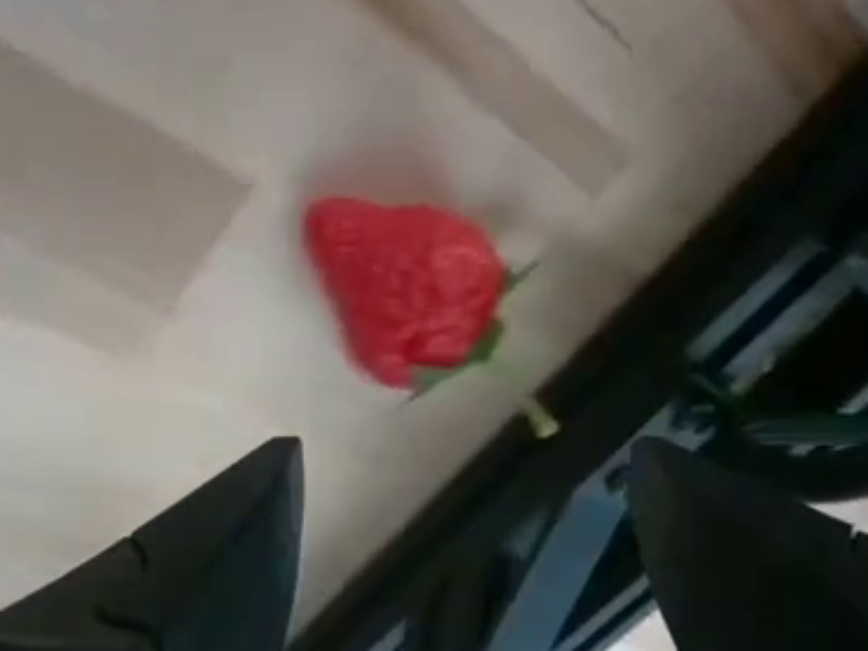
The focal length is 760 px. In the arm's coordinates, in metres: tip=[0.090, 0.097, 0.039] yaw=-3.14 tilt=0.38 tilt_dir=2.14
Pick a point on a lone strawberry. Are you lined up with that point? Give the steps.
Lone strawberry: at (407, 290)
Going straight down, the gripper lands at: (448, 372)
Offset right in the image ≈ -0.006 m
Offset up in the image ≈ 0.013 m
Image right, in the arm's axes = (cos(yaw), sin(yaw)) = (cos(-3.14), sin(-3.14)) = (-1.000, -0.002)
Image up, in the arm's axes = (-sin(yaw), cos(yaw)) = (0.002, -1.000)
Move = offset right × image right + offset up × image up = -0.006 × (-1.000, -0.002) + 0.013 × (0.002, -1.000) = (0.006, -0.013) m
New position = tip + move = (0.090, 0.097) + (0.006, -0.013) = (0.096, 0.084) m
Length of the move = √(0.006² + (-0.013)²) = 0.014 m
Lined up (within 0.02 m)? 0.014 < 0.02, so yes
